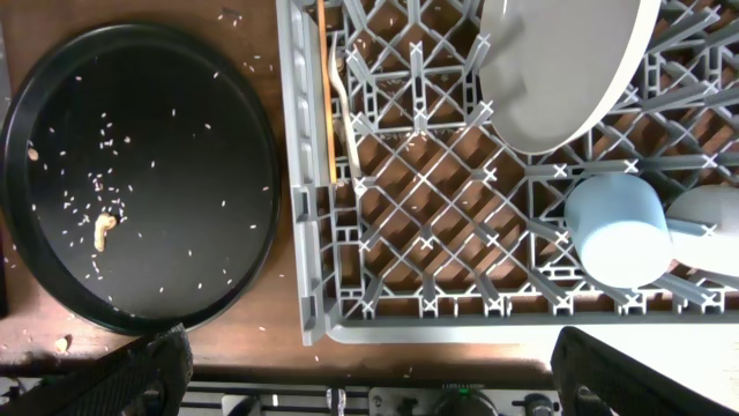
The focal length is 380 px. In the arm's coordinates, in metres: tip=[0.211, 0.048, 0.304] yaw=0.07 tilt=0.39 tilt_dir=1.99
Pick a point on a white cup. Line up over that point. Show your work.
White cup: pixel (614, 214)
Spot straight below the gripper: (408, 221)
Offset right in the picture ≈ 0.161 m
Offset up in the picture ≈ 0.018 m
Picture right, in the arm's axes = (cos(yaw), sin(yaw)) = (cos(0.07), sin(0.07)) = (0.998, 0.070)
Picture up, in the arm's axes = (-sin(yaw), cos(yaw)) = (-0.070, 0.998)
Move = offset right × picture right + offset up × picture up = 0.161 × (0.998, 0.070) + 0.018 × (-0.070, 0.998) = (0.159, 0.029) m
Target = tip + move = (0.211, 0.048) + (0.159, 0.029) = (0.370, 0.077) m
Distance to move = √(0.159² + 0.029²) = 0.162 m
Lined up to begin with (within 0.02 m)? 0.162 ≥ 0.02, so no
